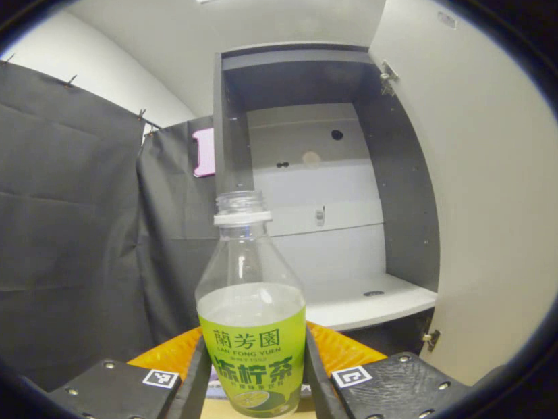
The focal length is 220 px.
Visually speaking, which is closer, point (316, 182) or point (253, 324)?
point (253, 324)

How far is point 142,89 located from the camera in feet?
5.225

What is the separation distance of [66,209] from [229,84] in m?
0.851

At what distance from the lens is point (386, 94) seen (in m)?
0.409

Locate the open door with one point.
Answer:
(488, 188)

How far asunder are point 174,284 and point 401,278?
91.9 cm

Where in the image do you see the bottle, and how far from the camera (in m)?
[252, 324], 0.086 m

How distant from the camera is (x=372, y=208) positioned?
0.606 meters

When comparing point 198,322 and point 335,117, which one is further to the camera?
point 198,322

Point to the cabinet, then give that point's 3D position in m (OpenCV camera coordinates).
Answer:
[319, 188], at (0.120, -0.071, 0.626)

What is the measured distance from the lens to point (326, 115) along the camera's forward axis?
2.182 ft

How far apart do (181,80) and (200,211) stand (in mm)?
2251

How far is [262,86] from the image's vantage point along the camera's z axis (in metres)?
0.513

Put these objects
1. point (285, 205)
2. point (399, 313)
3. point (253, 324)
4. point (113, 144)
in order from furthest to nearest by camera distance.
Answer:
1. point (113, 144)
2. point (285, 205)
3. point (399, 313)
4. point (253, 324)

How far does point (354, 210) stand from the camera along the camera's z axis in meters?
0.609

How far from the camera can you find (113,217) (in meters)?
0.817

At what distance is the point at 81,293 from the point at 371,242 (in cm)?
111.3

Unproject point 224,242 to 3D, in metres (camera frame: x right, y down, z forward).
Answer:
(-0.028, 0.020, 0.108)

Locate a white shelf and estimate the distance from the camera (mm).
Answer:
(367, 303), 386 mm

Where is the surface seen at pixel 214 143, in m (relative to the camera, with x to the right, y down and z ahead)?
(-0.103, -0.125, 0.330)

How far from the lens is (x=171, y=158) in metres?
1.101
